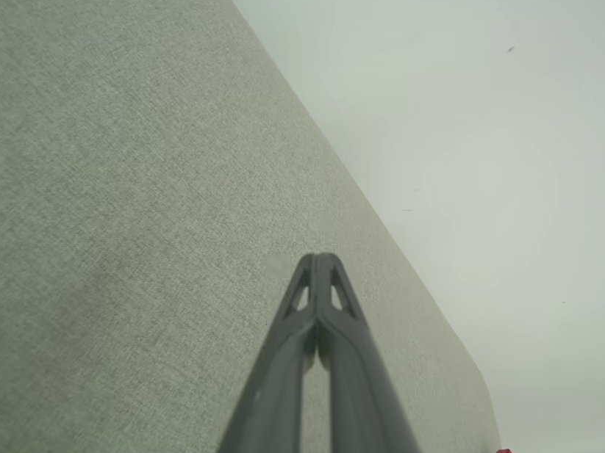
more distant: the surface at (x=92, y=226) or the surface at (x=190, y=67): the surface at (x=190, y=67)
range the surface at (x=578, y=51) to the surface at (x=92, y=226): 588 mm
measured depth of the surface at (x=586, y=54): 450 mm
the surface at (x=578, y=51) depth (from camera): 450 mm
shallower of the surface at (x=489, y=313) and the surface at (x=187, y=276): the surface at (x=187, y=276)
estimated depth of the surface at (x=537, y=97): 494 mm
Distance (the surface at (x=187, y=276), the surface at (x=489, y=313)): 786 mm
